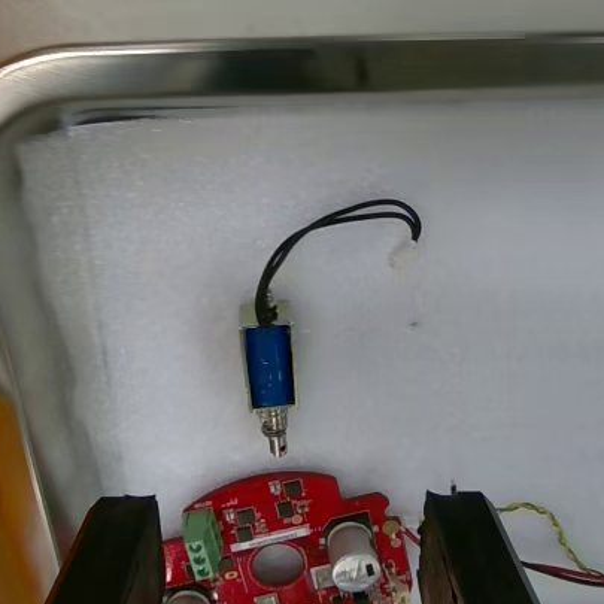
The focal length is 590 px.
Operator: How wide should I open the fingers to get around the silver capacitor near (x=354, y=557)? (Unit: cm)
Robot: 1.5 centimeters
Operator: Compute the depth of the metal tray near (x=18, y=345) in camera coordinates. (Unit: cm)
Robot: 15.0 centimeters
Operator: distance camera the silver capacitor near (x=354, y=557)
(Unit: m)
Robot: 0.189 meters
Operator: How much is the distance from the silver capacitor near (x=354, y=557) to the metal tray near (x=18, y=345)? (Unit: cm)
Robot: 12.5 centimeters
